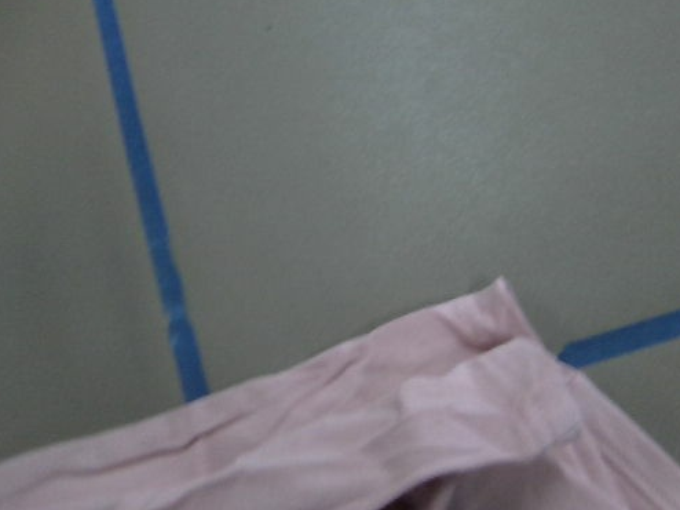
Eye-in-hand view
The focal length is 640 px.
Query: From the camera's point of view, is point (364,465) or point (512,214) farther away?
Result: Point (512,214).
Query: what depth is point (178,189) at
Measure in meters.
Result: 0.272 metres.
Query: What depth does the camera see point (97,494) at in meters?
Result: 0.227 metres.
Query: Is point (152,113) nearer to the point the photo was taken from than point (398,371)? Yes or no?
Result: No.
